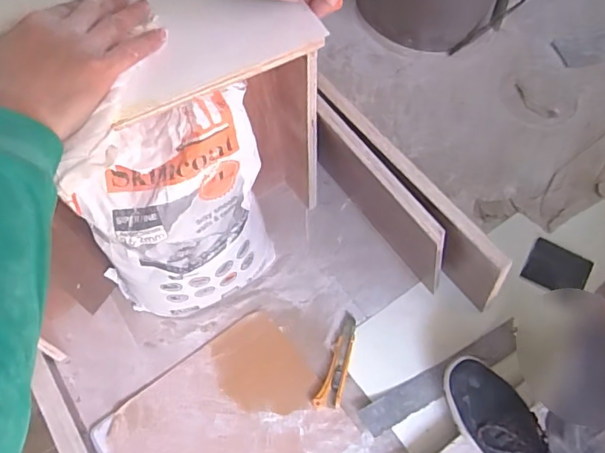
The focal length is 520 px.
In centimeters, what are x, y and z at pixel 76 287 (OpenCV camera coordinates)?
(-35.8, 9.6, 82.5)

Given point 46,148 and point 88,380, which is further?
point 88,380

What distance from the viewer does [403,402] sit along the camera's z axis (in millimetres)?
782

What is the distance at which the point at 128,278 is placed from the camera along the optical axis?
76.3 centimetres

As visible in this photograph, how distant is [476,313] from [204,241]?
1.488 feet

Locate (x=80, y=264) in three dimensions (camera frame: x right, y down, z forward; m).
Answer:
(-0.349, 0.059, 0.821)

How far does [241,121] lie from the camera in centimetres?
63.3

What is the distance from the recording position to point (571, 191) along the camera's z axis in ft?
3.075

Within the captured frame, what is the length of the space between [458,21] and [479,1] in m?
0.055

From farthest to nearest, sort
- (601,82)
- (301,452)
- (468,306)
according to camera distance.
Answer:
(601,82) > (468,306) > (301,452)

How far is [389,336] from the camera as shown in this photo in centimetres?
84.7

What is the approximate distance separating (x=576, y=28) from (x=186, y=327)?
0.999 metres

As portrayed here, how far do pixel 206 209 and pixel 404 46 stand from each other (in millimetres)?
685

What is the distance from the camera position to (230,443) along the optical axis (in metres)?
0.779

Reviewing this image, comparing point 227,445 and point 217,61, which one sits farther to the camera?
point 227,445

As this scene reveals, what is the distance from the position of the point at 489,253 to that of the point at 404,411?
0.288 metres

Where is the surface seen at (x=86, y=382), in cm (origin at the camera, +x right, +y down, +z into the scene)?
(-34.5, 25.0, 83.5)

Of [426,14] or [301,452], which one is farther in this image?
[426,14]

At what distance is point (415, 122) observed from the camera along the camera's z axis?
1056 millimetres

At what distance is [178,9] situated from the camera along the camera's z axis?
1.523ft

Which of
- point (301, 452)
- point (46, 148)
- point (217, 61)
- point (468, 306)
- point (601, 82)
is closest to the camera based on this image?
point (46, 148)

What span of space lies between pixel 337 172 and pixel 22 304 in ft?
2.359

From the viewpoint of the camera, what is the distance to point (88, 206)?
0.621 m
